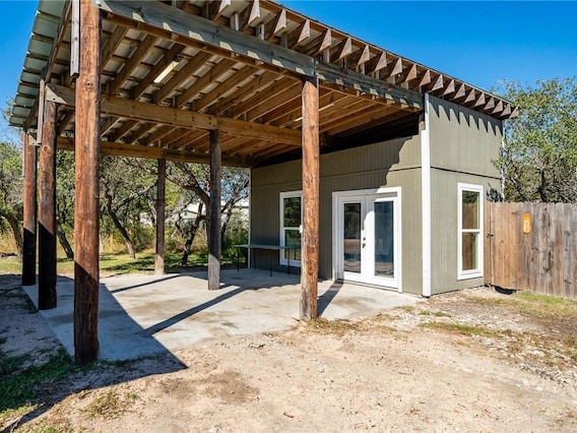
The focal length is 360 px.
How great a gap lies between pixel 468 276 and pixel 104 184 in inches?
411

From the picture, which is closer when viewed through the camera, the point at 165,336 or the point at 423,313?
the point at 165,336

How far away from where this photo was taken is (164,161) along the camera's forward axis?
8692 mm

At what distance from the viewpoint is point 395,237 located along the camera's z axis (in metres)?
6.50

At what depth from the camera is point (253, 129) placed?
7.10m

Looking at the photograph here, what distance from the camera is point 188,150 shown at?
910 cm

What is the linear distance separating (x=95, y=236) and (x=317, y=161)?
264cm

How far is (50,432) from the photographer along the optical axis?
201 cm

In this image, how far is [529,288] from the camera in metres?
6.31

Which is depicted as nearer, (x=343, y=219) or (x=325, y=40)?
(x=325, y=40)

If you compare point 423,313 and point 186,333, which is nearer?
point 186,333

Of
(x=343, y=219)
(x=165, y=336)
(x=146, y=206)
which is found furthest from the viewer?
(x=146, y=206)

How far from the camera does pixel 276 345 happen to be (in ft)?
11.9

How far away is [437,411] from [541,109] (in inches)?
321

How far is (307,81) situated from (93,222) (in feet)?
9.90

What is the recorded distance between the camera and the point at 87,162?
9.95ft

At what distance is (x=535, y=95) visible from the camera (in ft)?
26.8

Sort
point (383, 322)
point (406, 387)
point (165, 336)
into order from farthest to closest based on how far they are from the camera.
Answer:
point (383, 322)
point (165, 336)
point (406, 387)

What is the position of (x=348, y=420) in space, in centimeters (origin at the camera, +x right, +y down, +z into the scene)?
(37, 126, 224)

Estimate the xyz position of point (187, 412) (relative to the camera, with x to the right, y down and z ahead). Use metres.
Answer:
(-0.64, 1.24, 2.29)

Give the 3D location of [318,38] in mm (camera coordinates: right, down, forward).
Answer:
(370, -2216, 4512)

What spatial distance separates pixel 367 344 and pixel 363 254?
3.54 m

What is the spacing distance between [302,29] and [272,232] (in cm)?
589
